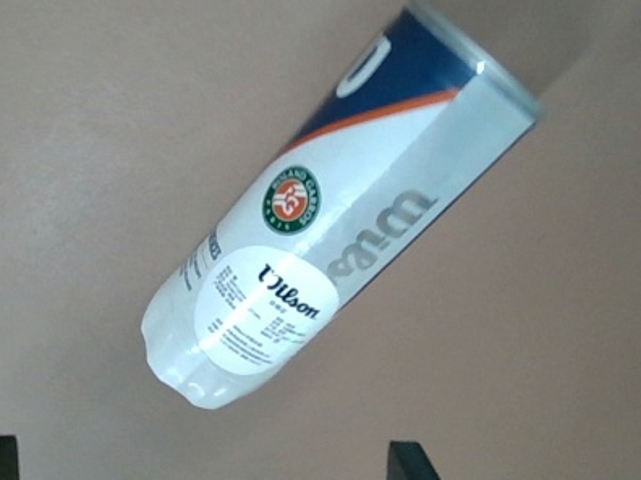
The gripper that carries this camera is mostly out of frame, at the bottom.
the can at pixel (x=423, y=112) forward distance from tips along the tool axis: 86 millimetres
left or right from the fingertips to the can: right
